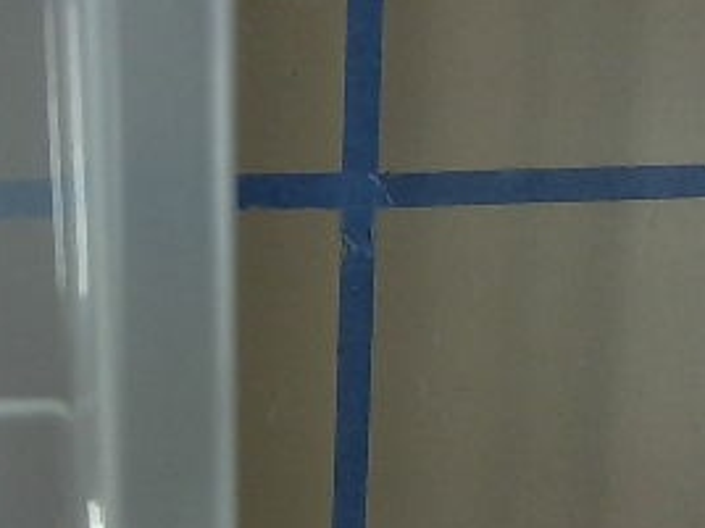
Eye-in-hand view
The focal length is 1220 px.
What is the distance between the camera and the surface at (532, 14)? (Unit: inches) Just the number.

12.9

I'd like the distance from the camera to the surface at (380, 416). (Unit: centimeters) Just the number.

35.5

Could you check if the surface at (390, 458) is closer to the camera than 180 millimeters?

no

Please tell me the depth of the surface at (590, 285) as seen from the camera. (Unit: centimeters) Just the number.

35.7

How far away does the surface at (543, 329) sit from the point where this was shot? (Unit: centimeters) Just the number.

35.8

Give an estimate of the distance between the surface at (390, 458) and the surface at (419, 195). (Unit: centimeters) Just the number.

7.9

